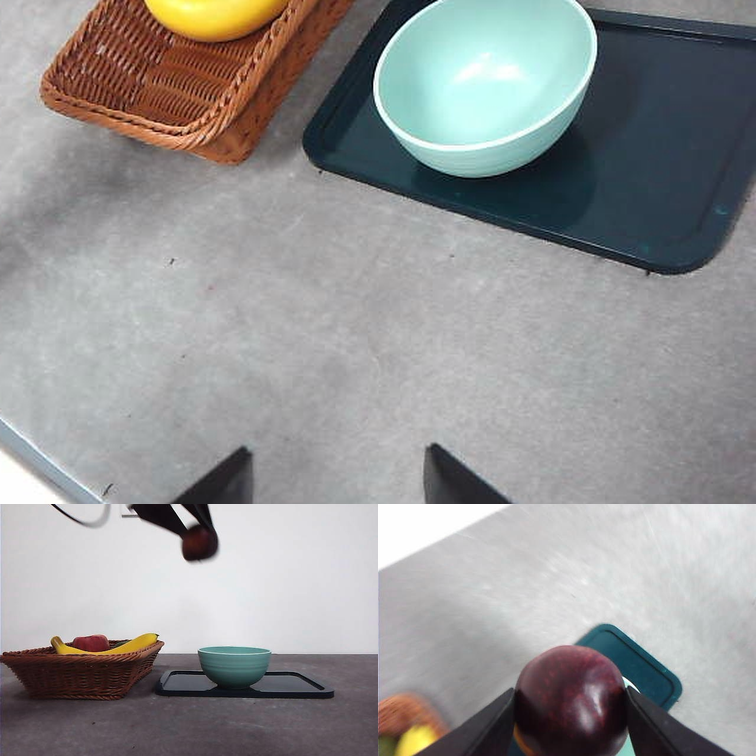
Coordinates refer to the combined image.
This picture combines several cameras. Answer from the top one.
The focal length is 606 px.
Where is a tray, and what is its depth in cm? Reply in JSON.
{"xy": [648, 172], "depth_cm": 33.5}
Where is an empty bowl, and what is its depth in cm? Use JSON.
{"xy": [485, 81], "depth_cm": 38.8}
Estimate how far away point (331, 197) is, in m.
0.409
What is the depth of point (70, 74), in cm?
47.6
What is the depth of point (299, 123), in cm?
44.7
